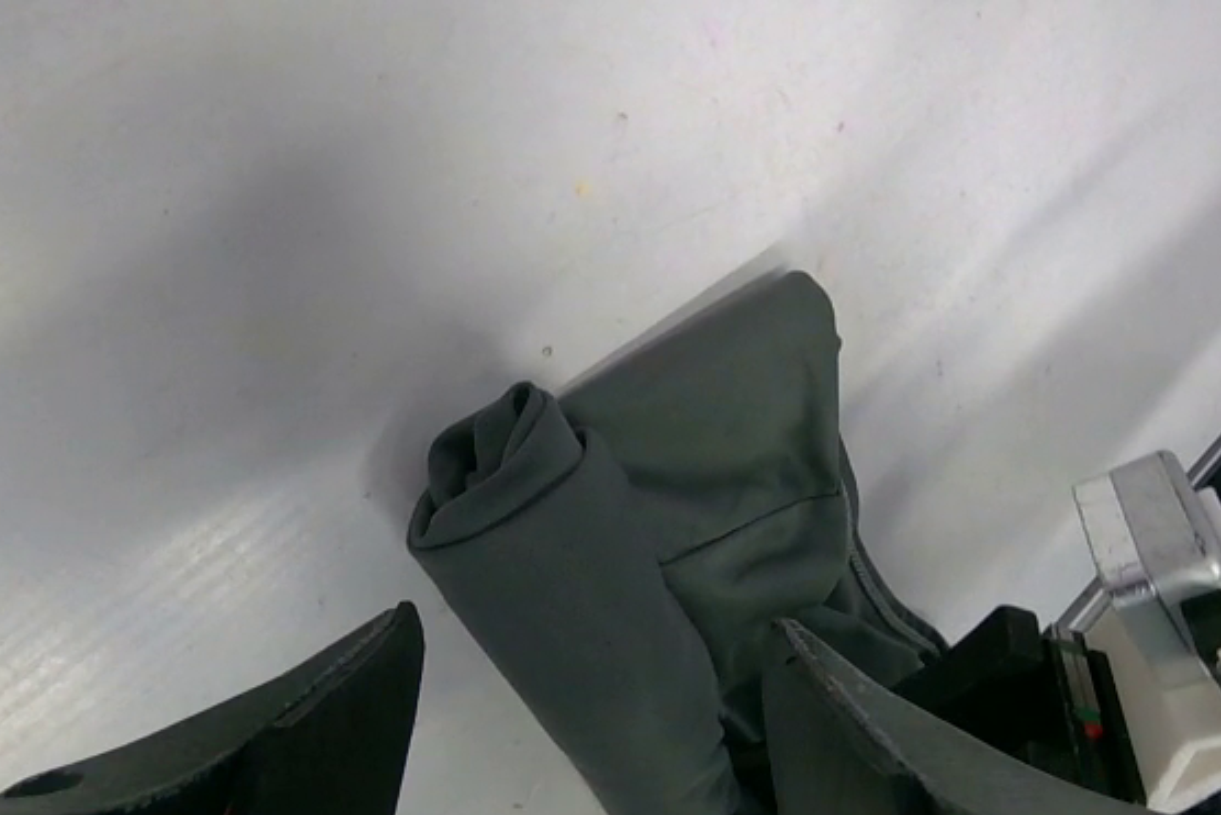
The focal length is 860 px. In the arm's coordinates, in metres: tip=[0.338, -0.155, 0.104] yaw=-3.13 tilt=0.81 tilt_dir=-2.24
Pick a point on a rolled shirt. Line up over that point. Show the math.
Rolled shirt: pixel (607, 528)
Going straight down, the gripper lands at: (447, 541)
Offset right in the picture ≈ 0.039 m
Offset up in the picture ≈ -0.001 m
Picture right, in the arm's axes = (cos(yaw), sin(yaw)) = (cos(-3.13), sin(-3.13)) = (-1.000, -0.012)
Picture up, in the arm's axes = (-sin(yaw), cos(yaw)) = (0.012, -1.000)
Move = offset right · picture right + offset up · picture up = 0.039 · (-1.000, -0.012) + (-0.001) · (0.012, -1.000) = (-0.039, 0.001) m
Target = tip + move = (0.338, -0.155) + (-0.039, 0.001) = (0.299, -0.154) m
Distance to move = √((-0.039)² + 0.001²) = 0.039 m
Already lined up (within 0.02 m)? 0.039 ≥ 0.02, so no
